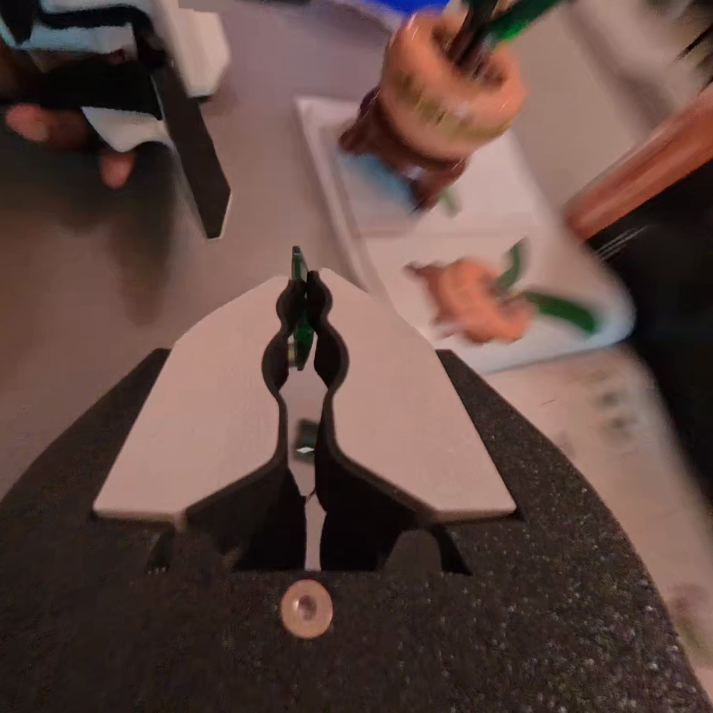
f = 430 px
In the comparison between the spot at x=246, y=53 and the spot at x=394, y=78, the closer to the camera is the spot at x=394, y=78.
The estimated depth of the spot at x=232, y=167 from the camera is 219mm.
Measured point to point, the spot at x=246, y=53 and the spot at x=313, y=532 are 281mm apart.
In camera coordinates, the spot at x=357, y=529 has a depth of 77mm.
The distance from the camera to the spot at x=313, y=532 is 179mm.
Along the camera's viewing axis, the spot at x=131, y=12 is 149mm out.
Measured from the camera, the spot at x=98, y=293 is 168mm away.
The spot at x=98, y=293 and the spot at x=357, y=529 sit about 152mm from each other.
